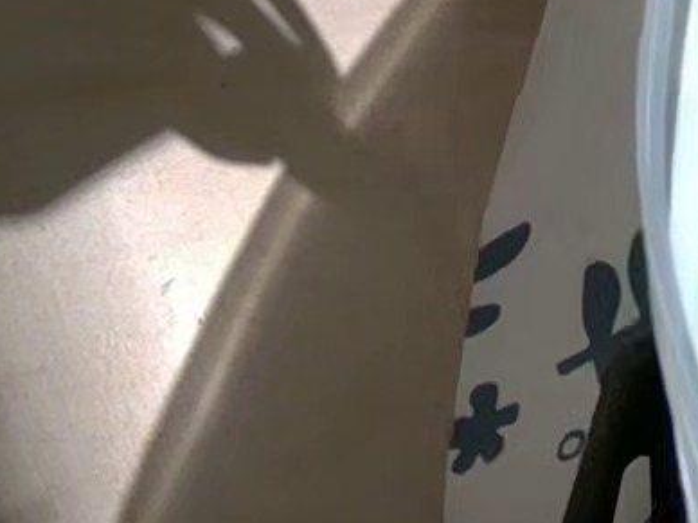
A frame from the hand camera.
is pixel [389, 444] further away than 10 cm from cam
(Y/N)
Y
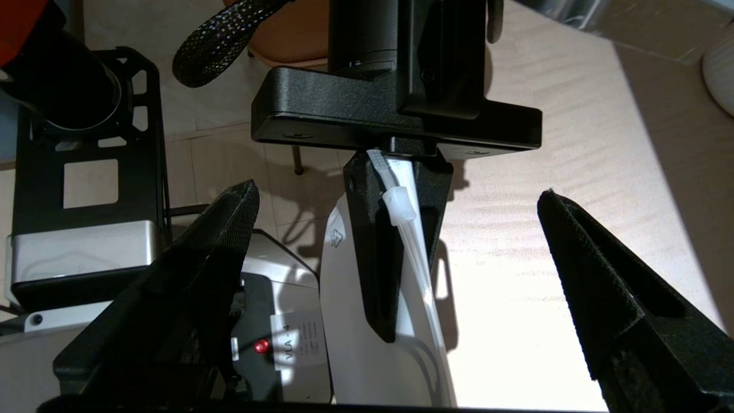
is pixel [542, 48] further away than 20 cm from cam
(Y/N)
Y
